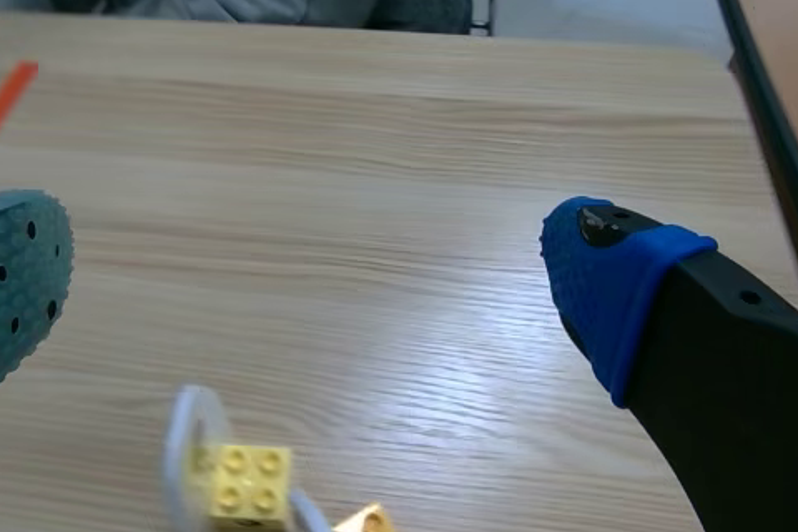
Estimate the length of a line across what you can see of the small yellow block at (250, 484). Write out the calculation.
Actual span: about 3.4 cm
Endpoints: (247, 528), (253, 448)
Span in the image = sqrt((253 - 247)^2 + (528 - 448)^2) = 80 px
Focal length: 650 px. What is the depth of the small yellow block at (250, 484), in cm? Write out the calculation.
Depth = focal length * actual span / span in the image = 650 * 3.4 / 80 = 27.6 cm
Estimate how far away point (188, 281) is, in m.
0.383
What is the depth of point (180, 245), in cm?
39.8
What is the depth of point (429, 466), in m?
0.314
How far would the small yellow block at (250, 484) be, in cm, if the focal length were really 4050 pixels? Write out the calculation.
Depth = focal length * actual span / span in the image = 4050 * 3.4 / 80 = 172.1 cm
